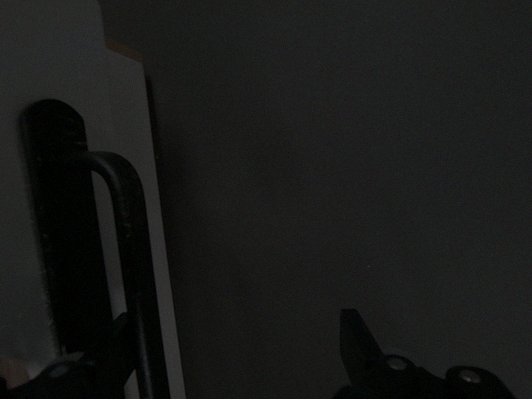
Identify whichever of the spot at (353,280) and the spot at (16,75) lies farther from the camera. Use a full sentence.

Checking the spot at (353,280) against the spot at (16,75), the farther from the camera turns out to be the spot at (353,280).

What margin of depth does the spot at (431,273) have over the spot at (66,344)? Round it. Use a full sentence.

Seen from the camera, the spot at (431,273) lies further off than the spot at (66,344) by about 0.12 m.

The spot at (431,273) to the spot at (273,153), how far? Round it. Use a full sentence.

The spot at (273,153) lies at a distance from the spot at (431,273) of about 0.15 m.

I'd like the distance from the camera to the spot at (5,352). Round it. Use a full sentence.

The depth of the spot at (5,352) is 0.13 m.

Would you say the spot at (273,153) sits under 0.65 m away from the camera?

yes

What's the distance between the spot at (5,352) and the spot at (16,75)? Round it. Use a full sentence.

A straight line from the spot at (5,352) to the spot at (16,75) would be 0.11 m long.

